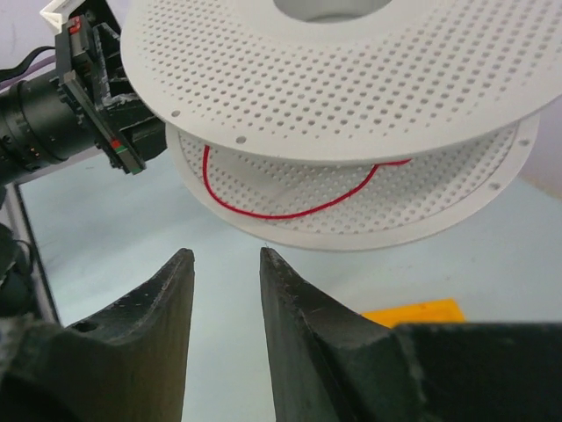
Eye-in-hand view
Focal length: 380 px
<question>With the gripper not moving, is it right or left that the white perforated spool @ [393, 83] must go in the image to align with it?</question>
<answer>left</answer>
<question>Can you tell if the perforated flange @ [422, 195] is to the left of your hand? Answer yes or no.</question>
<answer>No.</answer>
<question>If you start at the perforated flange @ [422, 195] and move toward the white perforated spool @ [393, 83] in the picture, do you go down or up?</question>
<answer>up</answer>
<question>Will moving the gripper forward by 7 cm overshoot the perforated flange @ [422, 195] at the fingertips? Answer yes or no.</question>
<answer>Yes.</answer>
